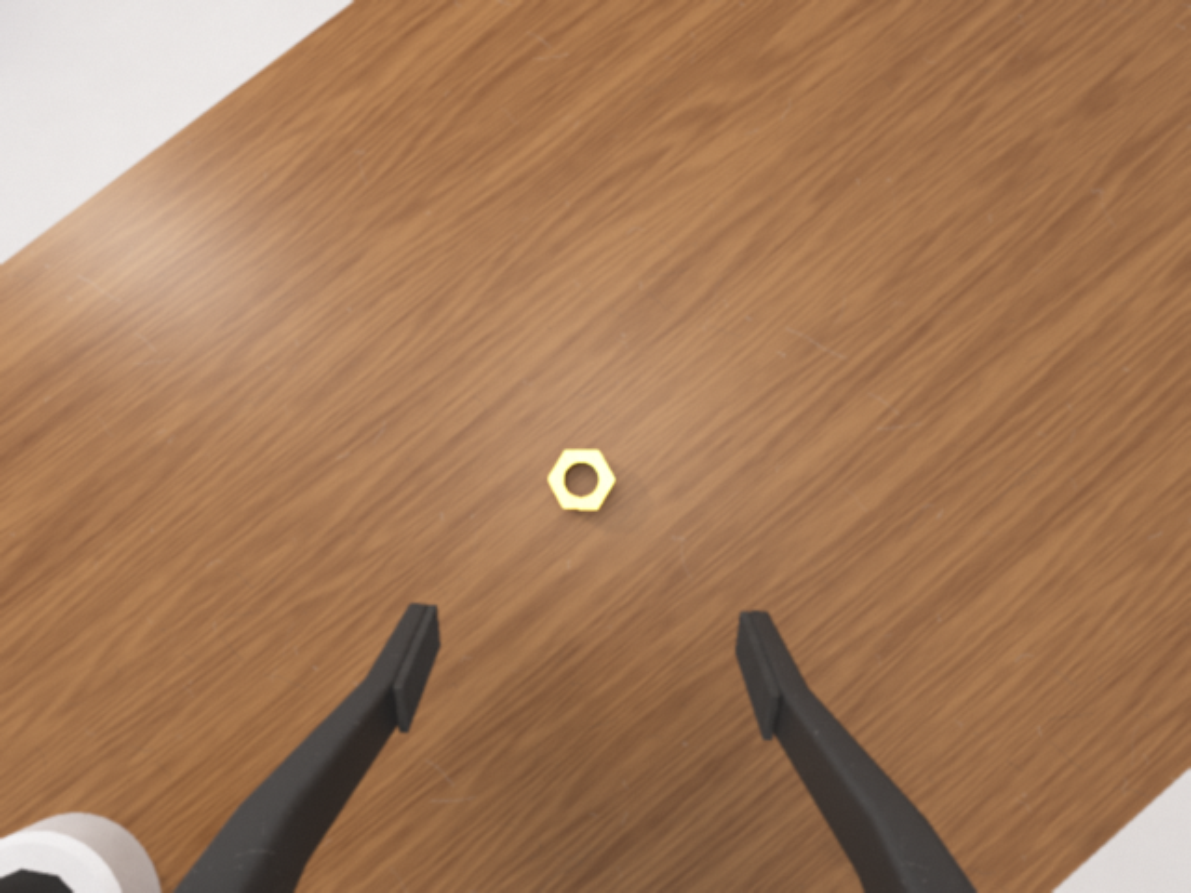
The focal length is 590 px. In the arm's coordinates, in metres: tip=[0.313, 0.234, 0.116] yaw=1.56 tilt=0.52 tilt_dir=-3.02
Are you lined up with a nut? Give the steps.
Nut: at (568, 467)
Where the gripper would land: (605, 596)
Gap right in the picture ~ -0.018 m
Gap up in the picture ~ 0.057 m
Picture right, in the arm's axes = (cos(yaw), sin(yaw)) = (cos(1.56), sin(1.56)) = (0.011, 1.000)
Picture up, in the arm's axes = (-sin(yaw), cos(yaw)) = (-1.000, 0.011)
Move = gap right * picture right + gap up * picture up = -0.018 * (0.011, 1.000) + 0.057 * (-1.000, 0.011) = (-0.057, -0.017) m
Target = tip + move = (0.313, 0.234) + (-0.057, -0.017) = (0.256, 0.217) m
Length of the move = sqrt((-0.057)**2 + (-0.017)**2) = 0.059 m
Lined up (within 0.02 m)? 0.059 >= 0.02, so no
